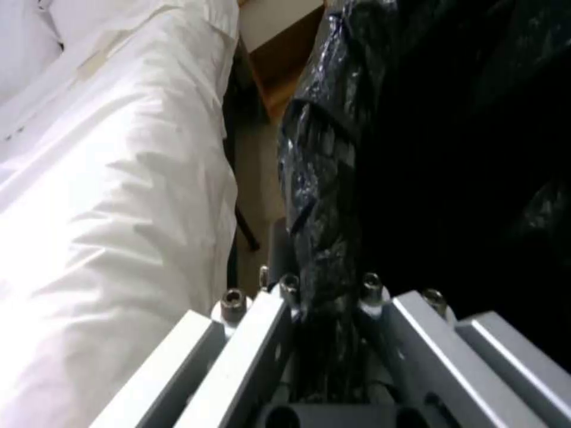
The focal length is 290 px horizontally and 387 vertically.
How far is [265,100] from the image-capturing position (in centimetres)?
145.6

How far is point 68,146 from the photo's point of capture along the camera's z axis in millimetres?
456

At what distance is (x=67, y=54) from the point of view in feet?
3.485

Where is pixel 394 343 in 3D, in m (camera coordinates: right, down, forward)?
(0.034, 0.030, 0.090)

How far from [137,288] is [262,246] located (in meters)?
0.723

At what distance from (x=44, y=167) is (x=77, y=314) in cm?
29.4

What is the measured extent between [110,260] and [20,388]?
0.102 m

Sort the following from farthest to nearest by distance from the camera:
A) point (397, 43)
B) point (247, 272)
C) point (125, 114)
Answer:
point (247, 272), point (125, 114), point (397, 43)

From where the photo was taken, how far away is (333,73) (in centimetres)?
12.2

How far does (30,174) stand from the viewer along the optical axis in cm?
43.5

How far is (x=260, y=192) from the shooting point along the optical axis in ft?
3.910

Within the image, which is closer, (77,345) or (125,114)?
(77,345)

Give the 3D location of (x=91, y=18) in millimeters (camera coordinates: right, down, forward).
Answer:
(-842, -644, 1269)

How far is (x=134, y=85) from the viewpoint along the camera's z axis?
524 mm

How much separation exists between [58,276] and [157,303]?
90 mm

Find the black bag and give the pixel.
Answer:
(323, 196)

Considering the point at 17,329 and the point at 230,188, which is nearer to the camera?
the point at 17,329

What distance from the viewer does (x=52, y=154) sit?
1.475ft
